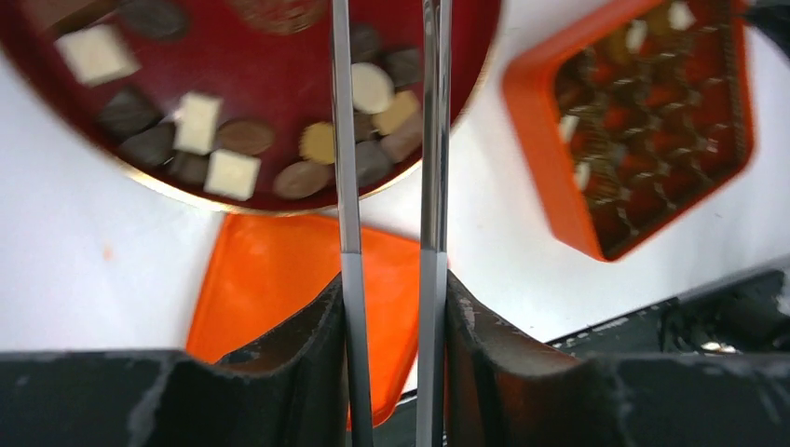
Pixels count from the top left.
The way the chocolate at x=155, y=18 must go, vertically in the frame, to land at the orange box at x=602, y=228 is down.
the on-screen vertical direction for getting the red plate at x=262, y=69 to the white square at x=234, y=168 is down
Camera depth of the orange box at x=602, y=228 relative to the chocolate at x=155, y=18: farther.
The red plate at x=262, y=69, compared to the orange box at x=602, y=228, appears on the left side in the image.
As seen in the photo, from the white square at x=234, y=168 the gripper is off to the right.
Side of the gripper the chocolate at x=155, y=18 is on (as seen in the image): left
